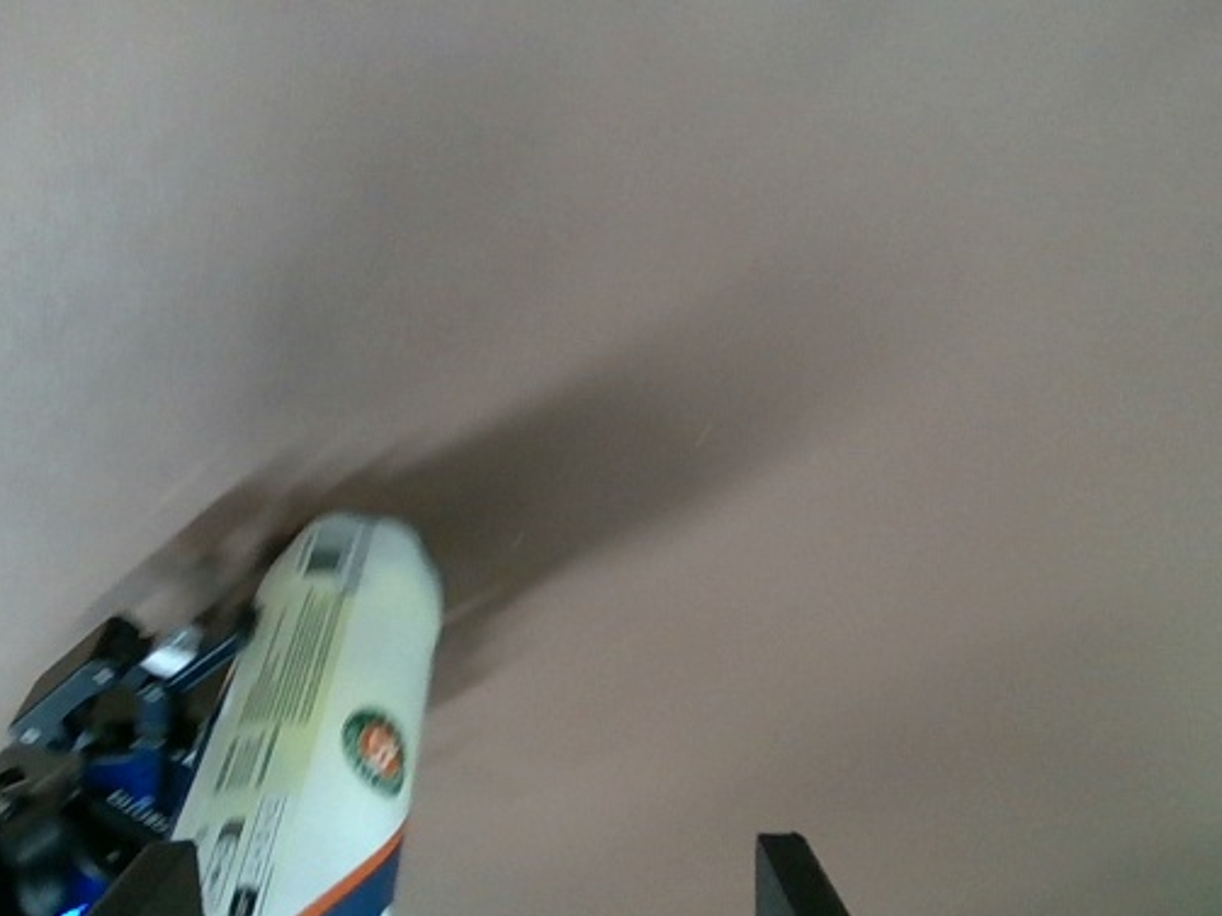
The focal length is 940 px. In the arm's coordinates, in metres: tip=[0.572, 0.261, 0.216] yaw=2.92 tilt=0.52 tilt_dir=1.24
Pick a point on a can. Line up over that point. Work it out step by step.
Can: at (290, 815)
Going straight down, the gripper lands at: (538, 320)
Gap right in the image ~ -0.065 m
Gap up in the image ~ -0.083 m
Image right, in the arm's axes = (cos(yaw), sin(yaw)) = (cos(2.92), sin(2.92)) = (-0.976, 0.220)
Image up, in the arm's axes = (-sin(yaw), cos(yaw)) = (-0.220, -0.976)
Move = gap right * image right + gap up * image up = -0.065 * (-0.976, 0.220) + (-0.083) * (-0.220, -0.976) = (0.082, 0.067) m
Goal = tip + move = (0.572, 0.261) + (0.082, 0.067) = (0.654, 0.328) m
Length of the move = sqrt(0.082**2 + 0.067**2) = 0.106 m
Lined up before the move (within 0.02 m)? 0.106 >= 0.02, so no
